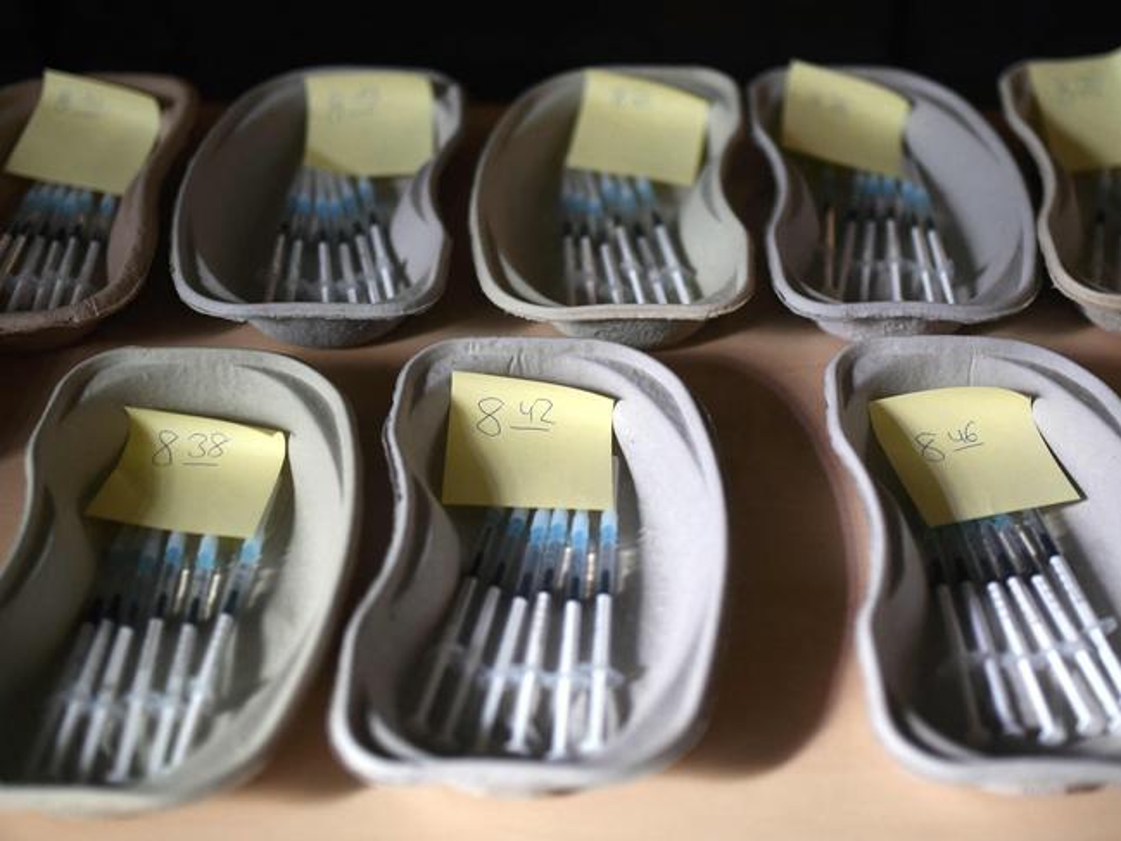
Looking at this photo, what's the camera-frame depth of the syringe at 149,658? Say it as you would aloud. sixty-eight centimetres
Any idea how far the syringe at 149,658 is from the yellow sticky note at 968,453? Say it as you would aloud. thirty-seven centimetres
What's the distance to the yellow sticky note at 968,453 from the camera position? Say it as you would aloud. seventy-three centimetres
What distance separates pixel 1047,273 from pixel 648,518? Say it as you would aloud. twenty-four centimetres
